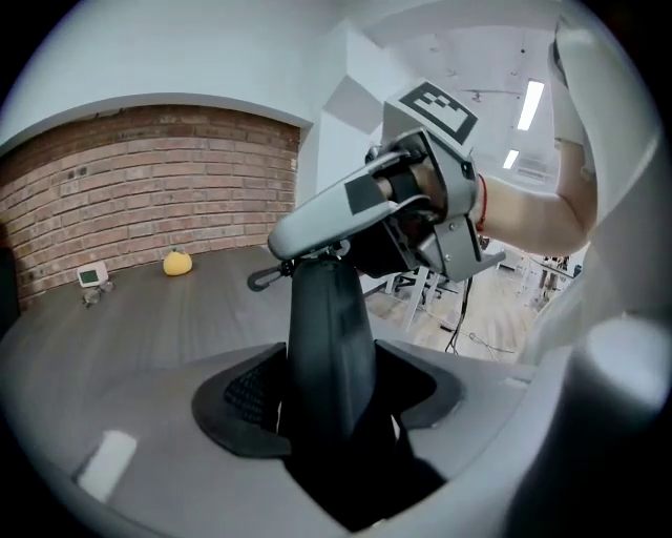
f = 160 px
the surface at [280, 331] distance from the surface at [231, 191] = 709 millimetres
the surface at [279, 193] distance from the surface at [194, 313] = 734 millimetres
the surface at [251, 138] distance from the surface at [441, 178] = 899 millimetres
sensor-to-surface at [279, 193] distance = 803 millimetres
